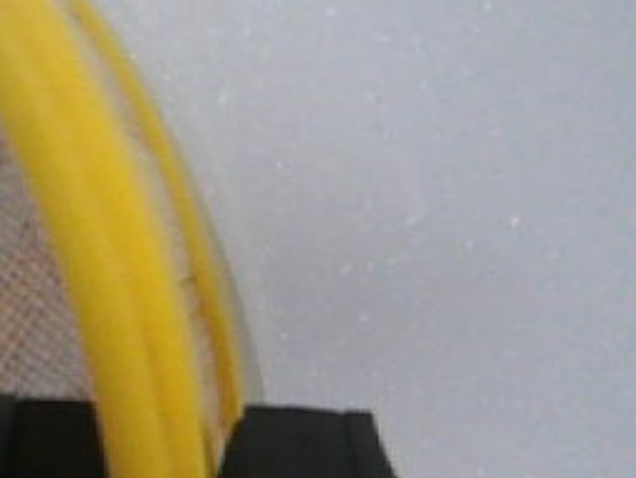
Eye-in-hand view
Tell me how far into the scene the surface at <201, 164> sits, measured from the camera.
Approximately 0.174 m.
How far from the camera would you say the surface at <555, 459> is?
I'd say 0.175 m.
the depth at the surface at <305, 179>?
Around 0.174 m.
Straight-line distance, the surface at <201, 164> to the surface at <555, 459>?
Around 0.065 m.
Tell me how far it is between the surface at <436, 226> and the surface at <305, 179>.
Somewhere around 0.020 m.
